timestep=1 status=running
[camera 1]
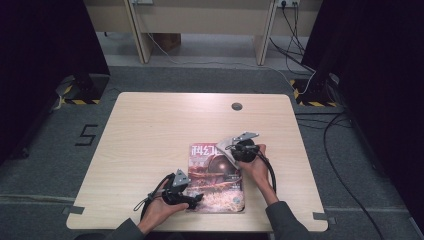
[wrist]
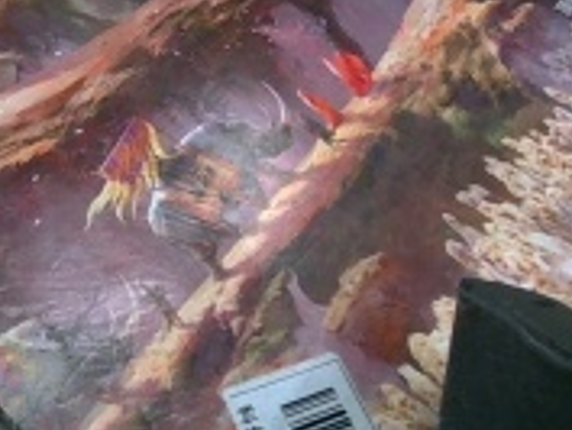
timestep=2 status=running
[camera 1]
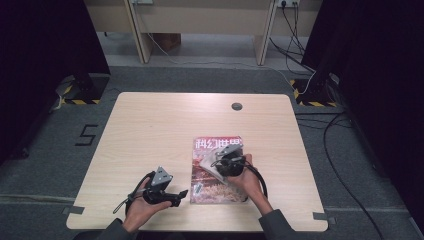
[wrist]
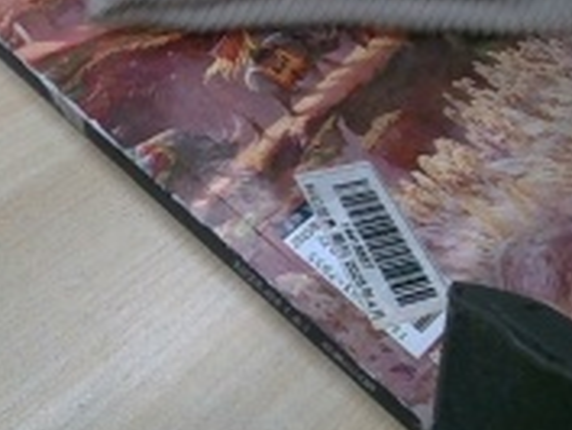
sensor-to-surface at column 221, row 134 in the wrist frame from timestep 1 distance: 12.7 centimeters
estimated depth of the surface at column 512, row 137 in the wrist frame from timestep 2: 18.7 centimeters
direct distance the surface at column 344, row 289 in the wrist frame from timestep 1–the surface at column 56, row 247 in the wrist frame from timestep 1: 4.6 centimeters
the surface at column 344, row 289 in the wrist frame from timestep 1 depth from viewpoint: 11.6 centimeters
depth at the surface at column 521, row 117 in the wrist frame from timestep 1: 14.7 centimeters
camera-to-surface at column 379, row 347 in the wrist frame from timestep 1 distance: 11.2 centimeters
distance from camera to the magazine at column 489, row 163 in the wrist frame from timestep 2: 17.9 centimeters
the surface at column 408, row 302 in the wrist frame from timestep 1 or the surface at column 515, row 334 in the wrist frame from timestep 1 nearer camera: the surface at column 515, row 334 in the wrist frame from timestep 1
